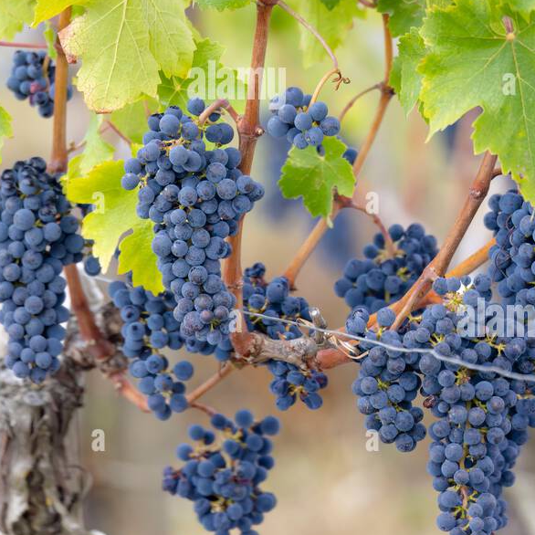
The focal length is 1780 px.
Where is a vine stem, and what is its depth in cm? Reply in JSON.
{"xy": [355, 169], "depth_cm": 123.4}
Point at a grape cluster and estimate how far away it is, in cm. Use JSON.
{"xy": [452, 403], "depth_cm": 109.0}
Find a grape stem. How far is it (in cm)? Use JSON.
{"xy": [264, 27], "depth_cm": 107.3}
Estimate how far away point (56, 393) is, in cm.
134.5
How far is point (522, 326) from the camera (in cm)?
107.8
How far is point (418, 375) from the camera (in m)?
1.104
